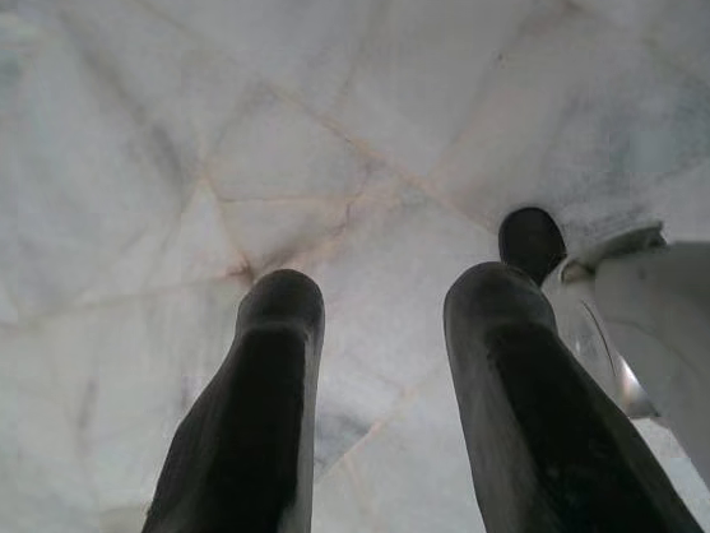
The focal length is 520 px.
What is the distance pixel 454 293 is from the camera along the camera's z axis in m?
0.102

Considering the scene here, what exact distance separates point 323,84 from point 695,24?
376mm

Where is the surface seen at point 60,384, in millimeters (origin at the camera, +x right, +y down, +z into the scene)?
(-412, 165, 731)

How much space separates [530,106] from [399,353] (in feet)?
1.012

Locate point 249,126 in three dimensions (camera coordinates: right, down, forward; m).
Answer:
(-0.124, -0.163, 0.619)

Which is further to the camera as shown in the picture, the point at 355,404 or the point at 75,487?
the point at 75,487

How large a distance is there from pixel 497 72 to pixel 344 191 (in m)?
0.207

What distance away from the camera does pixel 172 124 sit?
25.10 inches

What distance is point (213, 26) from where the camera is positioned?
614 millimetres

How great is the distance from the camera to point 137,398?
2.302ft

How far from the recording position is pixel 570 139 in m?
0.556

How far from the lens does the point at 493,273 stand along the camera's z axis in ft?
0.322

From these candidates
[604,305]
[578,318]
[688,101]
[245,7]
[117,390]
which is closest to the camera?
[604,305]

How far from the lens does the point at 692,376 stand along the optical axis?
173 millimetres

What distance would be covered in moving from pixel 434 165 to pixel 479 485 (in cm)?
52.5

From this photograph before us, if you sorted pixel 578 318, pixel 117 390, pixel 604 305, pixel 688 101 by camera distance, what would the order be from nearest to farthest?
pixel 604 305 < pixel 578 318 < pixel 688 101 < pixel 117 390

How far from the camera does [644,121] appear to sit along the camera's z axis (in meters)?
0.541

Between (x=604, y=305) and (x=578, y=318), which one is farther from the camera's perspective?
(x=578, y=318)

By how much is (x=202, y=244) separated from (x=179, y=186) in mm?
75

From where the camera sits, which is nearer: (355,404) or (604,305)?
(604,305)

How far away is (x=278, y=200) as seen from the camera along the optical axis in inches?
24.56

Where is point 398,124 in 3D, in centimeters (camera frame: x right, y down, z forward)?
(4.8, -15.6, 58.6)

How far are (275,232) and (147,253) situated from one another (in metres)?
0.175
